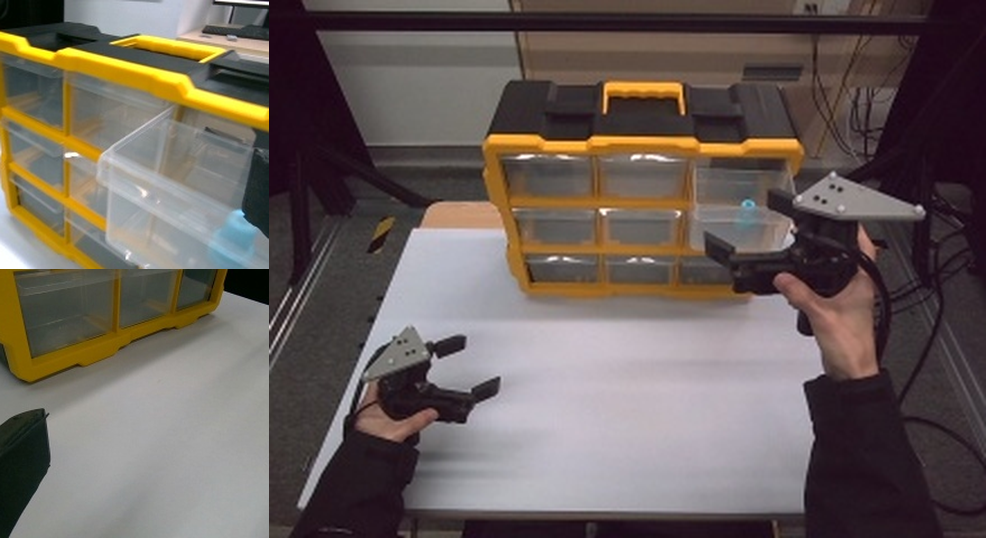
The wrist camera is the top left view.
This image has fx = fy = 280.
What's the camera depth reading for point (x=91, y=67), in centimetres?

~25.1 cm

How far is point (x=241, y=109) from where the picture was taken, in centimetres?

~20.1 cm

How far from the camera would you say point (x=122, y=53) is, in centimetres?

~27.0 cm

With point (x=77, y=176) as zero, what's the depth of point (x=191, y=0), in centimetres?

~107.7 cm

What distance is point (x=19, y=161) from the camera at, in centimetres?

~39.6 cm

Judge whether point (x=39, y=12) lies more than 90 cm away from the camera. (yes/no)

Yes

